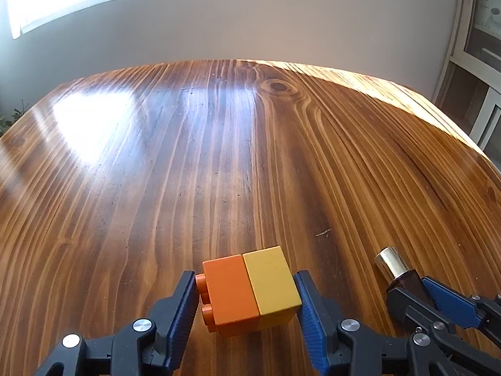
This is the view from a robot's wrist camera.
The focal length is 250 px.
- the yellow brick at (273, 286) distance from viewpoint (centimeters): 10.5
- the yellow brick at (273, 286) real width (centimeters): 1.8
